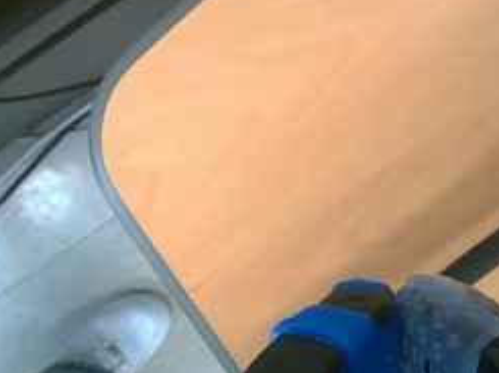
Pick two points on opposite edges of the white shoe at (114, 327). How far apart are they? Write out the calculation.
Physical size ~ 13.4 cm
Opposite edges: (77, 316), (162, 343)
Size in pixels = sqrt((162 - 77)**2 + (343 - 316)**2) = 89 px
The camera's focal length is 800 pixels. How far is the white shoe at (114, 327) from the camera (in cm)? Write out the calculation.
Depth = focal length * physical size / size in pixels = 800 * 13.4 / 89 = 120.4 cm
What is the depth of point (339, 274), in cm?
40.5
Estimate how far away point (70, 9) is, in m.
0.570
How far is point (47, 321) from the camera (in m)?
1.217
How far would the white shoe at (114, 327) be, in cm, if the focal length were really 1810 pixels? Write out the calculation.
Depth = focal length * physical size / size in pixels = 1810 * 13.4 / 89 = 272.5 cm
